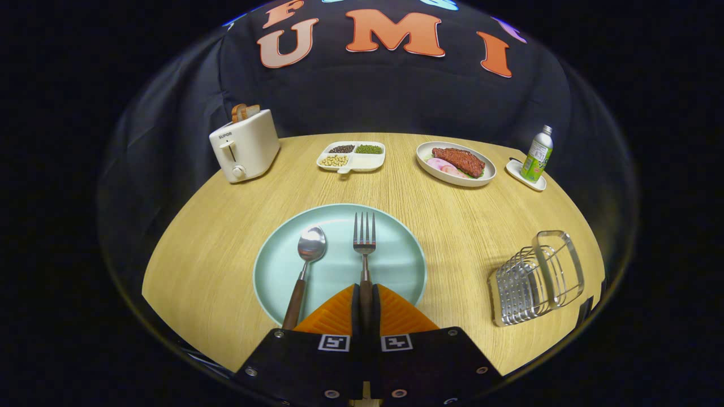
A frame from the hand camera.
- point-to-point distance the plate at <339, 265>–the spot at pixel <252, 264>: 128 millimeters
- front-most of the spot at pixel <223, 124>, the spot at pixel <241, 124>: the spot at pixel <241, 124>
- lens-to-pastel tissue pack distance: not visible
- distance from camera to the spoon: 194 millimeters
